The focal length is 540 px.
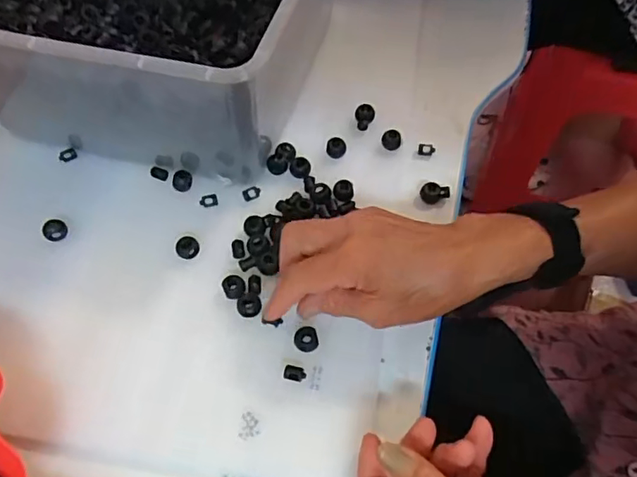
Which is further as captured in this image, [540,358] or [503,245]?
[540,358]

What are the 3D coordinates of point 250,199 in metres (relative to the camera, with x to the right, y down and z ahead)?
(-0.056, -0.031, 0.444)

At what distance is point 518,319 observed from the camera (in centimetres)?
50.7

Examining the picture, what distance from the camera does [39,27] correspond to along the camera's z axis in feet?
1.314

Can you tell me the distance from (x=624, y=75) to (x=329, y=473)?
750 millimetres

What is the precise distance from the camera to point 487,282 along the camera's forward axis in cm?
32.5

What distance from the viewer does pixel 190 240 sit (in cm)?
41.9

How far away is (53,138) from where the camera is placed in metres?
0.480

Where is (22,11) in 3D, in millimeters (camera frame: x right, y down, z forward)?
(-224, -171, 414)

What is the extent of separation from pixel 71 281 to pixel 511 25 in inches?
19.49

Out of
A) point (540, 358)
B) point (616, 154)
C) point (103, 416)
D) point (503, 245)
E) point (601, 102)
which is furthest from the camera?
point (616, 154)

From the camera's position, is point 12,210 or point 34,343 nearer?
point 34,343

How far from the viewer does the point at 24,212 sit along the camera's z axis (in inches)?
17.33

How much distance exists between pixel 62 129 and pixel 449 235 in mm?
344

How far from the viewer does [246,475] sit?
0.338 metres

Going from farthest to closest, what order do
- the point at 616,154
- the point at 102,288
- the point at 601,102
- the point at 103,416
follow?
the point at 616,154 → the point at 601,102 → the point at 102,288 → the point at 103,416

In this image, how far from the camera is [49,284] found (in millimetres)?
414

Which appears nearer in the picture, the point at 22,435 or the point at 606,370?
the point at 22,435

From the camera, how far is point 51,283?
1.360 ft

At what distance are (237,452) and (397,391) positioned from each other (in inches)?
4.52

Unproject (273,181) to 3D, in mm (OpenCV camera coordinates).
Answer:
(-37, -46, 451)

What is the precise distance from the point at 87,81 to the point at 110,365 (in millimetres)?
201

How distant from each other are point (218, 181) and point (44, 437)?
228mm
